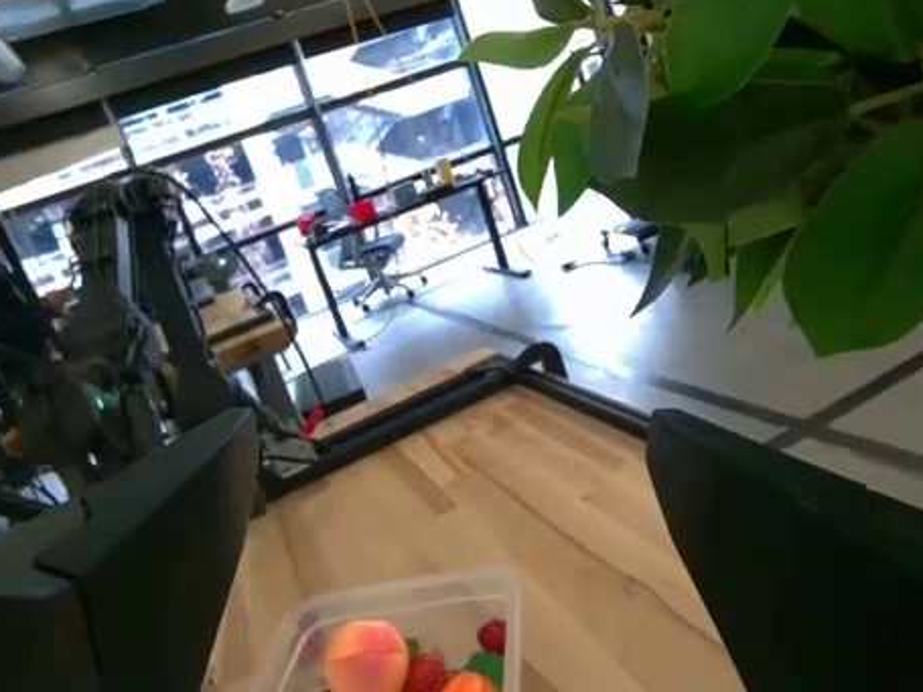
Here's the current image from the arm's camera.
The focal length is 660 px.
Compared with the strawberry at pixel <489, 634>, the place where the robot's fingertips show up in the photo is higher.
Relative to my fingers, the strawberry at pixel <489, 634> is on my right.
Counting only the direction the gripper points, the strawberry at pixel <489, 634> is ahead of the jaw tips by 0.243 m.
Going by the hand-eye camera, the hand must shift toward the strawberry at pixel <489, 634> down.
